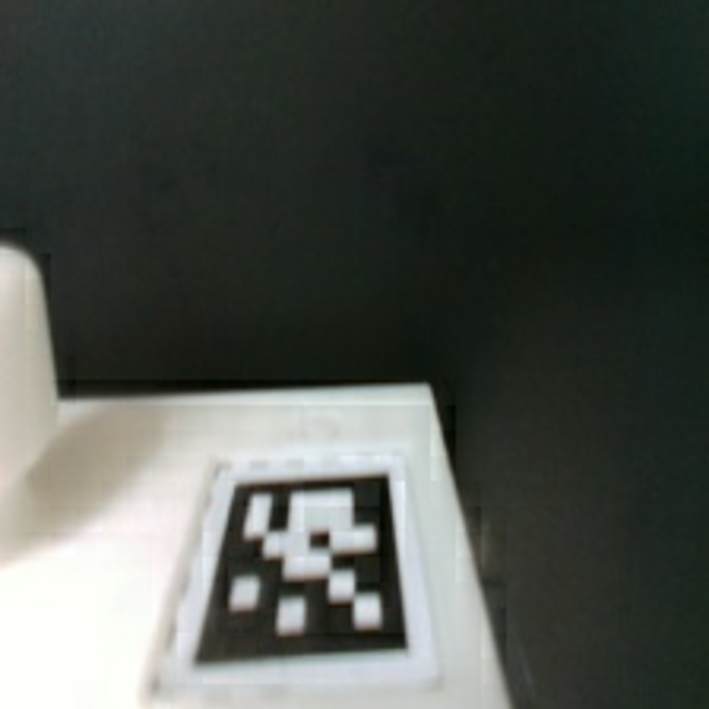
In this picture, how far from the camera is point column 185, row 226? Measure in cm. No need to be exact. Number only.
9
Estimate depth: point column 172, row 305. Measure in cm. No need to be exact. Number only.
9
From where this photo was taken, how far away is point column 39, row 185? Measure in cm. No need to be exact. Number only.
8
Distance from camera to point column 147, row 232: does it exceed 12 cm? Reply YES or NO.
NO
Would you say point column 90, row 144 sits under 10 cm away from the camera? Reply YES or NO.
YES
